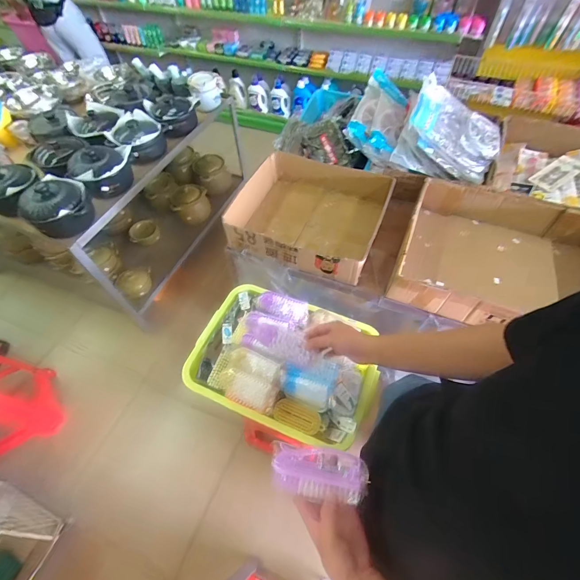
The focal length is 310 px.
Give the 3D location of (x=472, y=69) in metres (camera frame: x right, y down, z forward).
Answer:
(1.131, -1.367, 1.923)

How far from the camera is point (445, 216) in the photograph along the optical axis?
1.110m

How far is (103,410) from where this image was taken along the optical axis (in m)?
1.525

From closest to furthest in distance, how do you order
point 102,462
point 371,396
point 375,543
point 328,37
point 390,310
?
point 375,543, point 371,396, point 390,310, point 102,462, point 328,37

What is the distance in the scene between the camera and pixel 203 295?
173.0 centimetres

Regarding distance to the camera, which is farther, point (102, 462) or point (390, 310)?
point (102, 462)

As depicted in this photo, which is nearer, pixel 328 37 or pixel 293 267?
pixel 293 267

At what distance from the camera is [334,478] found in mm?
468

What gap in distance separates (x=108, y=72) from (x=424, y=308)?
2.076 metres

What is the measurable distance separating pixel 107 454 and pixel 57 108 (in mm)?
1661

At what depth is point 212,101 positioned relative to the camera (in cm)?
158.6

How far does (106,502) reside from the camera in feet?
4.518

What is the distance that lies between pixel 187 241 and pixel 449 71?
74.98 inches

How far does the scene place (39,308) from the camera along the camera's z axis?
1.749m

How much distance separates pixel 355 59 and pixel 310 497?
8.453ft

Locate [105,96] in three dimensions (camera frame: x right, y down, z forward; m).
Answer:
(-0.969, -1.013, 1.623)

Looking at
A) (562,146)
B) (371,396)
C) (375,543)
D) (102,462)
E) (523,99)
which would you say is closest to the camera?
(375,543)

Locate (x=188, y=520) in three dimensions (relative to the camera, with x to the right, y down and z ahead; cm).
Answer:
(-45.5, 103.8, 139.2)

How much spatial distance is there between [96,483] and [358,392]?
4.420 ft

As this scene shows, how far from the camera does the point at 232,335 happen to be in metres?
0.887

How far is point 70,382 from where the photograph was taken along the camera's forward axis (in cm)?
160.0

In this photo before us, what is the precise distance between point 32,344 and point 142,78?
1563 millimetres

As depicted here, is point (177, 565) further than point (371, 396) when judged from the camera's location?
Yes
